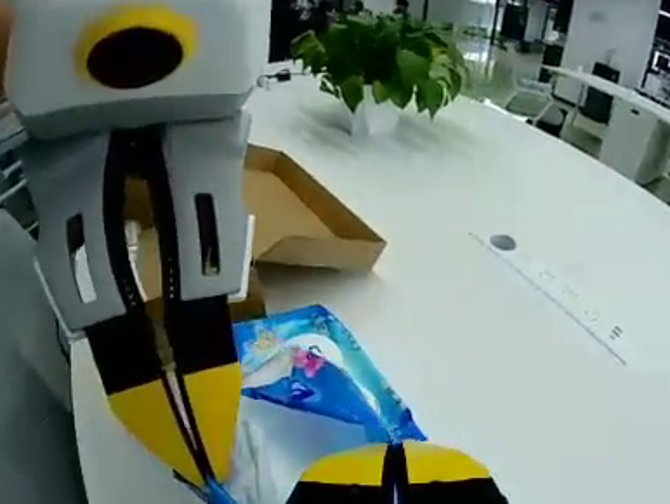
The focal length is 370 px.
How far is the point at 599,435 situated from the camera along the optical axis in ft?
0.827

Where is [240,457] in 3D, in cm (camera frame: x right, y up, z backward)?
(-4.0, -7.9, -12.5)

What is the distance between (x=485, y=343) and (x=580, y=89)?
15.830ft

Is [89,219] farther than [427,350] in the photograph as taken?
No

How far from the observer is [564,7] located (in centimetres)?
392.4

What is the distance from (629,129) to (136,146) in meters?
3.195

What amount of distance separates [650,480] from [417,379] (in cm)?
27.0

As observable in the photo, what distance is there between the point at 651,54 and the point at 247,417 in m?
6.226

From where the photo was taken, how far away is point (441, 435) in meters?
0.279

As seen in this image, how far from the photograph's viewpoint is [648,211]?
23.09 inches

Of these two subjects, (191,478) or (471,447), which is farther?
(471,447)

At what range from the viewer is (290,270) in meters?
0.456

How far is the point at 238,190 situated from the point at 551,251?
0.503 meters

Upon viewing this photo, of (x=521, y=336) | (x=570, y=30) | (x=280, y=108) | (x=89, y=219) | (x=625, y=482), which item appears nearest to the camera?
(x=89, y=219)

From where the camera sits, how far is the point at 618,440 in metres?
0.242

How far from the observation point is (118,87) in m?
0.070

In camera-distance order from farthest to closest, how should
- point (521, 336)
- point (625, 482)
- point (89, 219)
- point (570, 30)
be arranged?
1. point (570, 30)
2. point (521, 336)
3. point (625, 482)
4. point (89, 219)

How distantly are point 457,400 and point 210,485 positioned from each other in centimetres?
26.0

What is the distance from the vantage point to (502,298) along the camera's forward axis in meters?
0.407

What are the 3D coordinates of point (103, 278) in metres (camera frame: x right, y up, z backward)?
(-0.072, -0.007, -0.097)

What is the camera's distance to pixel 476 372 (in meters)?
0.328

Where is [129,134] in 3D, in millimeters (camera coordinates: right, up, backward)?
(-71, 40, -106)

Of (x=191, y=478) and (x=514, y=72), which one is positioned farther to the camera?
(x=514, y=72)
